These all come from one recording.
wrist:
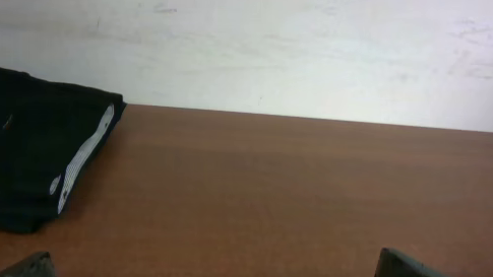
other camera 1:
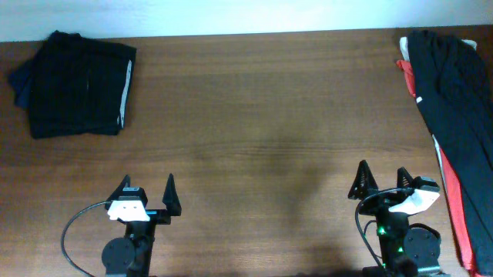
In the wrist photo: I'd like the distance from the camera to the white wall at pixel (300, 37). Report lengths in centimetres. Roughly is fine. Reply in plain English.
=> Its depth is about 59 cm.
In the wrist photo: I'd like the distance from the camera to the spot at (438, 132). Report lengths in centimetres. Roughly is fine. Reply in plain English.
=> 70 cm from the camera.
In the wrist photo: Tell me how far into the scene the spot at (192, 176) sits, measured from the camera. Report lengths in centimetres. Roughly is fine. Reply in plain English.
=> Depth: 43 cm.
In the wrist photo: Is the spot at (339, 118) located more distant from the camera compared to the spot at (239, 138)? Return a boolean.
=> true
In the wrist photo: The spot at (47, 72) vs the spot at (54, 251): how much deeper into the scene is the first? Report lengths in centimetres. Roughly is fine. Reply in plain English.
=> Looks like 27 cm.
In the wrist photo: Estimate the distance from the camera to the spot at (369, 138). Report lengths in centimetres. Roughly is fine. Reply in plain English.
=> That's 62 cm.
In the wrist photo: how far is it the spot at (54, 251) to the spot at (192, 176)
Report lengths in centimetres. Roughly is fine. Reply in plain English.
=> They're about 19 cm apart.
